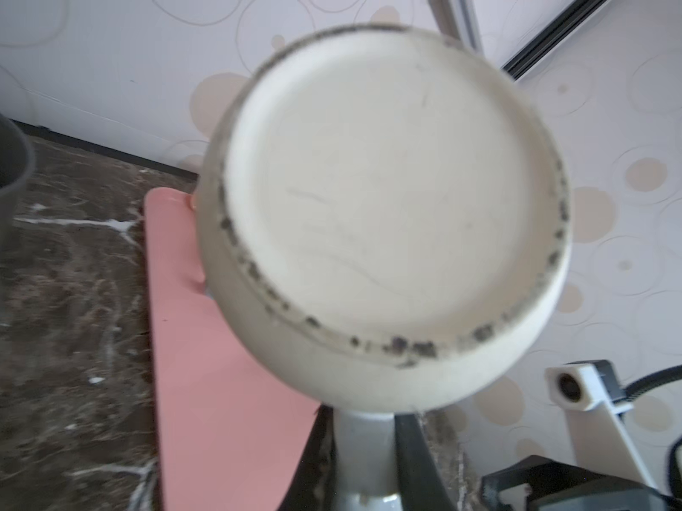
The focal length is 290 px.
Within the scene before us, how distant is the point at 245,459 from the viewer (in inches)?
10.75

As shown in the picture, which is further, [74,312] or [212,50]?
[212,50]

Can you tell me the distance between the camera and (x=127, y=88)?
352 millimetres

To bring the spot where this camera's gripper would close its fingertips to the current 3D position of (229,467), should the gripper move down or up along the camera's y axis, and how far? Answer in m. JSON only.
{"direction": "down", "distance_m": 0.124}

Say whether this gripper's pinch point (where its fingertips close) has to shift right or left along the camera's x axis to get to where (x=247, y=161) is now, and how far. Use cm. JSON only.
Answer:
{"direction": "left", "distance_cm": 2.3}

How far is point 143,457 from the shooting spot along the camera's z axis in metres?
0.229

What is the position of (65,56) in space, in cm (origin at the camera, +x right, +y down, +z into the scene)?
(-27.1, -18.5, 30.7)

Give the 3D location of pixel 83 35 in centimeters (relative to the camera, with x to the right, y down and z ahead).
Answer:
(-24.9, -20.1, 30.1)

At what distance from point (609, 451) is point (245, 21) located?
0.526 m

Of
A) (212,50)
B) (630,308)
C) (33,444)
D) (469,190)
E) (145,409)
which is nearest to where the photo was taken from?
(469,190)

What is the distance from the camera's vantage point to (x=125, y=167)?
1.199 ft

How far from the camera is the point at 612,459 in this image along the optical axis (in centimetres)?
19.8

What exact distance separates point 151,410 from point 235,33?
383 mm

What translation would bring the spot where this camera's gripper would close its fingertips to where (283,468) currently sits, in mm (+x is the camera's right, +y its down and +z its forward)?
(-63, 149, 198)

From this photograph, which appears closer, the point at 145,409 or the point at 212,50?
the point at 145,409

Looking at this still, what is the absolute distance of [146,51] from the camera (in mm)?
331

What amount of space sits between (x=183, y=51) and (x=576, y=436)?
0.533 meters

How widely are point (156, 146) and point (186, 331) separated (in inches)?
10.40

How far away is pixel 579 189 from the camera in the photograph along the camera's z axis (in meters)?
0.533

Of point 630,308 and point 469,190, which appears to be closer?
point 469,190

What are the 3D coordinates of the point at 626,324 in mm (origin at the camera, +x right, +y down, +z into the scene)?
(529, 119, 486)

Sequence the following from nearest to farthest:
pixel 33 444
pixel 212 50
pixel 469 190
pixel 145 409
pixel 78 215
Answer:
pixel 469 190, pixel 33 444, pixel 145 409, pixel 78 215, pixel 212 50

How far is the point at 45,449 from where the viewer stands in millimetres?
200

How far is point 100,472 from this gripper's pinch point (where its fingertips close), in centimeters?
22.4

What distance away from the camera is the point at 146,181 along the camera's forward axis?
0.377 meters

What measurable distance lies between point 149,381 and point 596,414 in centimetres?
36.6

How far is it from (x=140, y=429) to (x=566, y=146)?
0.768 meters
